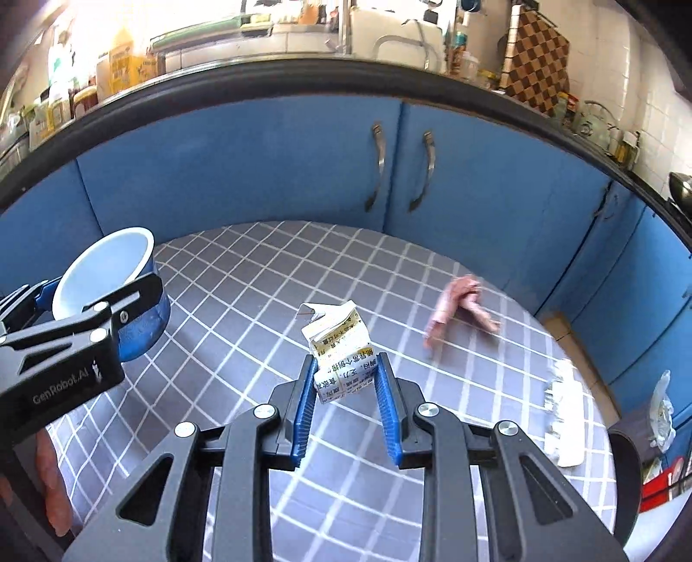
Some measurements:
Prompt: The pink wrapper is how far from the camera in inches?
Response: Measured from the camera, the pink wrapper is 7 inches away.

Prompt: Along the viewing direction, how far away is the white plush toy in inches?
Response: I'd need a view that shows the white plush toy, and this one doesn't.

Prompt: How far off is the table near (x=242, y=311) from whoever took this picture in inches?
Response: Looking through the camera, the table near (x=242, y=311) is about 8 inches away.

